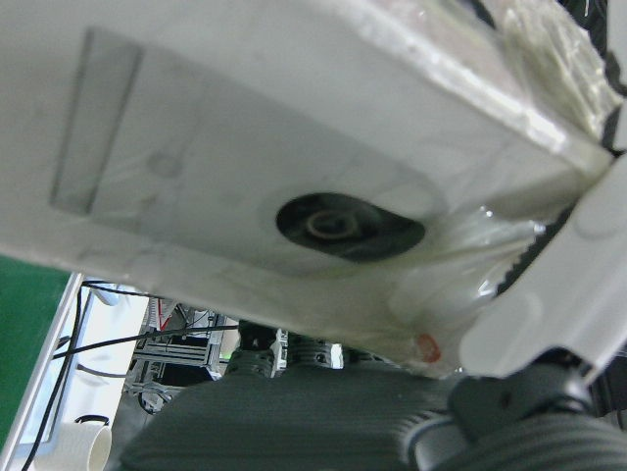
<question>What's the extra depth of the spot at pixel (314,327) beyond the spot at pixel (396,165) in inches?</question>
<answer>1.3 in</answer>
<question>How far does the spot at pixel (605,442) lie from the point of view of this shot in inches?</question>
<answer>3.0 in</answer>
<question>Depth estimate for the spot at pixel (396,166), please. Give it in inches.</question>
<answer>3.5 in</answer>
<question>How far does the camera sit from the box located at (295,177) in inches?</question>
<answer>3.5 in</answer>
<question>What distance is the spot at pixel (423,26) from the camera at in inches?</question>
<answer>3.1 in</answer>
